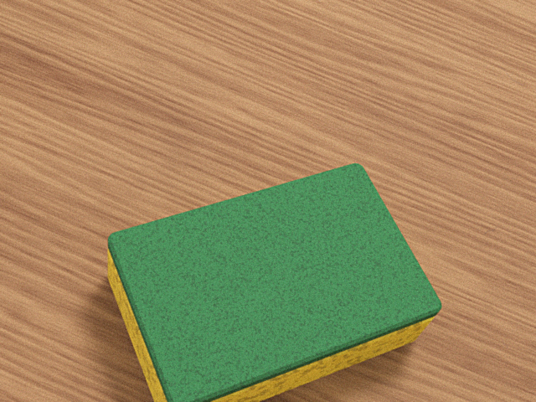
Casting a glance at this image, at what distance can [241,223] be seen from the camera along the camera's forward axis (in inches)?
11.14

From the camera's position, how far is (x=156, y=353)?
25.3 cm

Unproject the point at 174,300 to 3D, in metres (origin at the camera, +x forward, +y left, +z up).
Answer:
(0.263, 0.030, -0.032)

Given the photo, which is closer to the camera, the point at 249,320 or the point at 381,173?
the point at 249,320

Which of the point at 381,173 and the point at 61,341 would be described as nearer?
the point at 61,341

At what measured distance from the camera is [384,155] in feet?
1.141

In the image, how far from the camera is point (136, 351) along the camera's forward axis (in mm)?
278

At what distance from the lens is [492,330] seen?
311 millimetres

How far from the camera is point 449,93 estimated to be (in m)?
0.374

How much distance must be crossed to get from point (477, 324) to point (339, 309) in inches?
2.77

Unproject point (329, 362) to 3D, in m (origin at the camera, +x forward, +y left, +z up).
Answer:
(0.274, -0.021, -0.054)

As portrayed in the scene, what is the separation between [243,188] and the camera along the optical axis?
32.7 centimetres

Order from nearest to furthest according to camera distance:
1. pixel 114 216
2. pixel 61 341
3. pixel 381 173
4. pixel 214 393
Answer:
pixel 214 393
pixel 61 341
pixel 114 216
pixel 381 173

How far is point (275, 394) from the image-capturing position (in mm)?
280

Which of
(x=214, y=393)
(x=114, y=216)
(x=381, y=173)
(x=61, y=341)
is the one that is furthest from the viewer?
(x=381, y=173)

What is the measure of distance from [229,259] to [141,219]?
5.3 centimetres

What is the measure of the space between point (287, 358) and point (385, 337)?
3.9 cm

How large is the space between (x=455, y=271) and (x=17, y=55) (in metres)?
0.203

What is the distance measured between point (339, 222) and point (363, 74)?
10.5 cm

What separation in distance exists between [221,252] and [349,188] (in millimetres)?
56

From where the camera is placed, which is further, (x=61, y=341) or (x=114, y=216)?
(x=114, y=216)

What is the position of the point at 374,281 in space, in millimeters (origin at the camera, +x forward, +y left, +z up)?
(280, -37, -28)

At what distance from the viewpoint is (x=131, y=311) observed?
26.7 centimetres
